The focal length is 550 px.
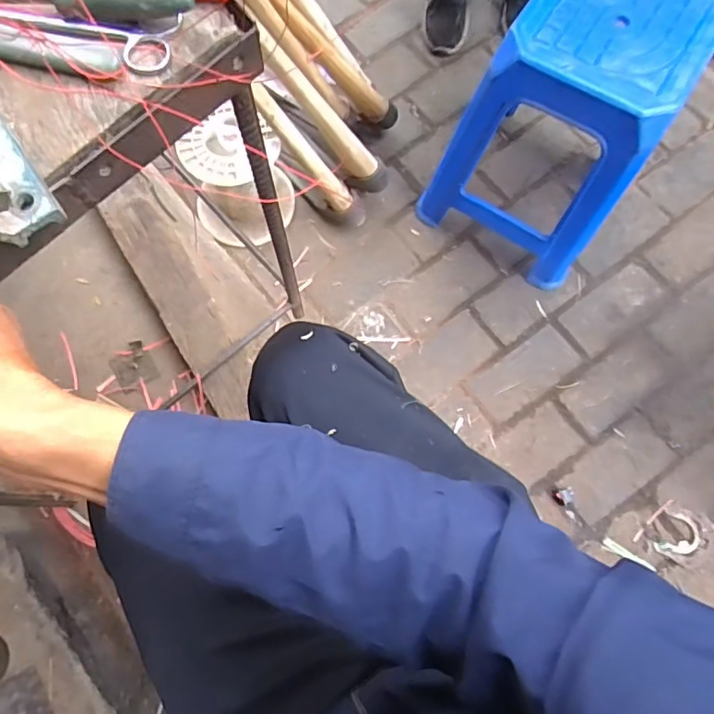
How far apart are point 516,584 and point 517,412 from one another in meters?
0.960

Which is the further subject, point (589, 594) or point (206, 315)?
point (206, 315)

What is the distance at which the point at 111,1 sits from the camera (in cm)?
38.0

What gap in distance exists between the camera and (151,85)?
1.274ft

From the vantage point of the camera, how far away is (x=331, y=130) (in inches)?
42.61

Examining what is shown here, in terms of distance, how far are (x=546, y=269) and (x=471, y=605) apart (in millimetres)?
1061

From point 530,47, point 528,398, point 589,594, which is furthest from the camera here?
point 528,398

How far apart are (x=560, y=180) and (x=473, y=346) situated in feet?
1.607

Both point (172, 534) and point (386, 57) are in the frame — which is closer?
point (172, 534)

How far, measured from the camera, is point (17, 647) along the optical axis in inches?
26.47

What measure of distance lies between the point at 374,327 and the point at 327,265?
7.17 inches

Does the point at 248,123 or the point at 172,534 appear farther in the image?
the point at 248,123

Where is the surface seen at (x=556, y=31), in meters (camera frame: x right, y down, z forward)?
(0.301, -0.495, 0.897)

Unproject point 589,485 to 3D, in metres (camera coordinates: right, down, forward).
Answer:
(0.456, 0.259, 1.130)

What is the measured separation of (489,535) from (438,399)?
0.922 m

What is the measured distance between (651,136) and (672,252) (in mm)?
499

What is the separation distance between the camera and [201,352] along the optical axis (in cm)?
90.5

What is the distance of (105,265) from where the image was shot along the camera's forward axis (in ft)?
3.305

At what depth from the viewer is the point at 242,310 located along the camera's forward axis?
100.3 cm

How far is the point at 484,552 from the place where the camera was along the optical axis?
0.810 ft

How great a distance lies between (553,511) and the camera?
110.2cm

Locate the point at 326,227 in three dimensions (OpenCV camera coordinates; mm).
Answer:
(-75, -295, 1268)

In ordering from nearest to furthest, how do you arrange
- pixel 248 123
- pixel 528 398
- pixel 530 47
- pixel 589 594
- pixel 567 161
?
pixel 589 594 < pixel 248 123 < pixel 530 47 < pixel 528 398 < pixel 567 161
